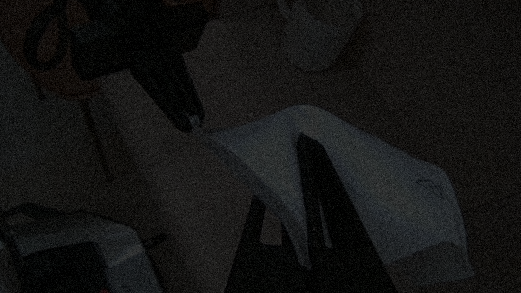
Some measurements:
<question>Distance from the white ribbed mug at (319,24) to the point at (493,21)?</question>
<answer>0.192 m</answer>
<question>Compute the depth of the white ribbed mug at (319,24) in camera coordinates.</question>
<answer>0.433 m</answer>
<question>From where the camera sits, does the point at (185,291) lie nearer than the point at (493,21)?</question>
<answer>No</answer>
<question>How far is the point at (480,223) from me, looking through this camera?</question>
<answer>0.409 m</answer>
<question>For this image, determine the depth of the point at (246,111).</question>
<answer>0.463 m</answer>
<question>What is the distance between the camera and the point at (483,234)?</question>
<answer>0.400 m</answer>
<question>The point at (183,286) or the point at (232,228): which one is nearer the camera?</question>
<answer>The point at (232,228)</answer>
